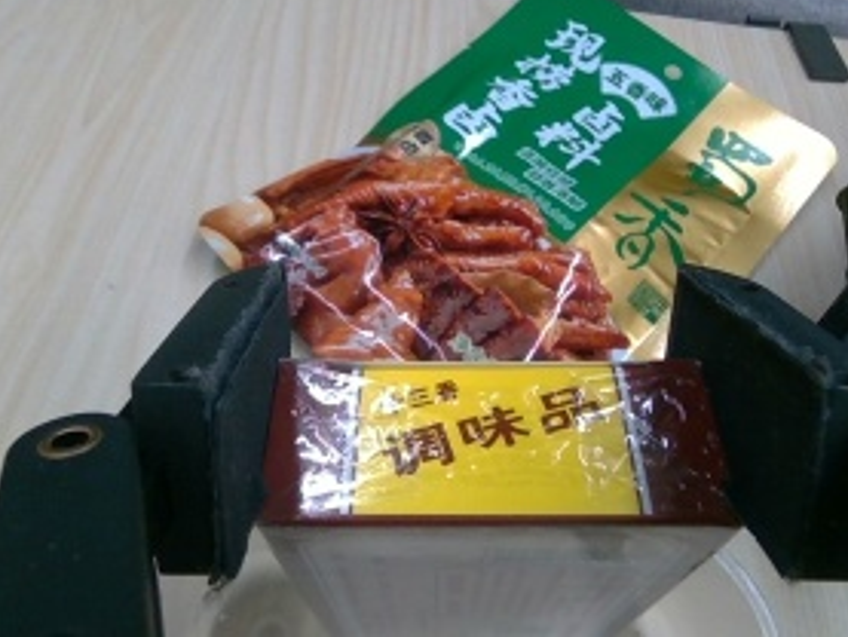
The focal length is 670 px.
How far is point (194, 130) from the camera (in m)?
0.29
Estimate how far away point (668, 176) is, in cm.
28.6
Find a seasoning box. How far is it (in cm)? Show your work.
Location: (494, 460)
Endpoints: (267, 496), (724, 496)
Span in the image = 724 − 267 = 457 px
True span ≈ 5.4 cm
Distance from the camera = focal length × true span ÷ span in the image = 670 × 5.4 ÷ 457 = 7.9 cm
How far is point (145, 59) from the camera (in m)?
0.32
